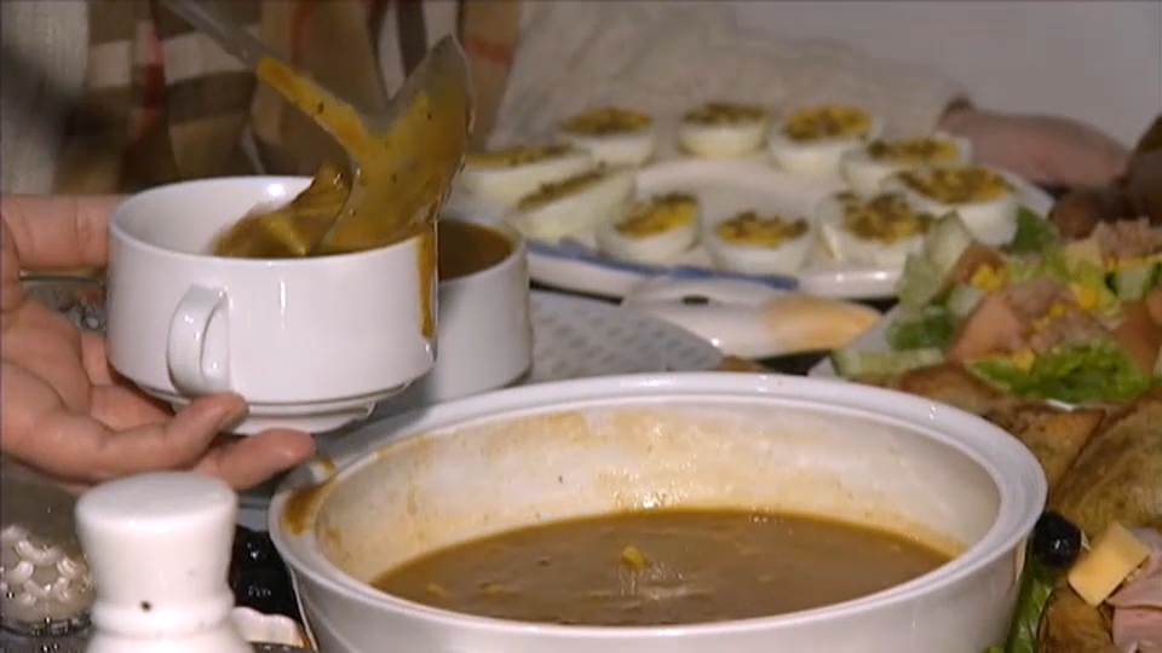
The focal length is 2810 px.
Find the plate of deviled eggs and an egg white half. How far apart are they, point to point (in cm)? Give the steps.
Plate of deviled eggs: pixel (738, 198), depth ≈ 127.2 cm
Egg white half: pixel (881, 171), depth ≈ 124.8 cm
Offset across the image ≈ 6.3 cm
Depth offset = 127.2 − 124.8 = 2.4 cm
Total distance = √(offset across the image² + depth offset²) = √(6.3² + 2.4²) = 6.7 cm
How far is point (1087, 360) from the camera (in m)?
0.963
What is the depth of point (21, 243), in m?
0.897
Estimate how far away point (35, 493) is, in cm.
83.7
